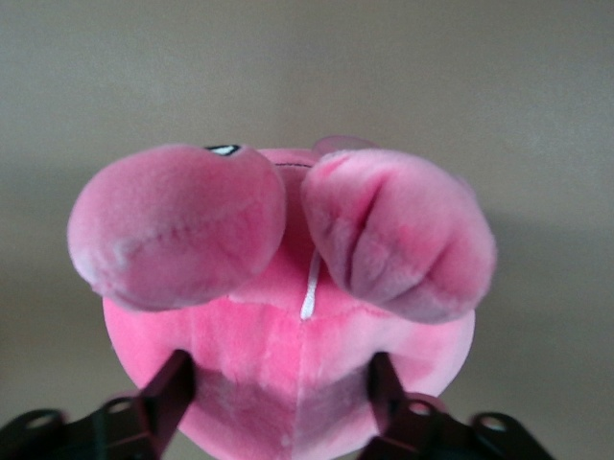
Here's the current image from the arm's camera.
**Question:** Relative to the camera, is point (396, 261) farther off than point (123, 408)? True or false?
**Answer:** False.

**Question:** Which one's further back, point (209, 446) or point (576, 279)?
**Answer:** Point (576, 279).

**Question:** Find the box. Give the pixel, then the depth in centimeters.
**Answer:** I don't see any box in this image.

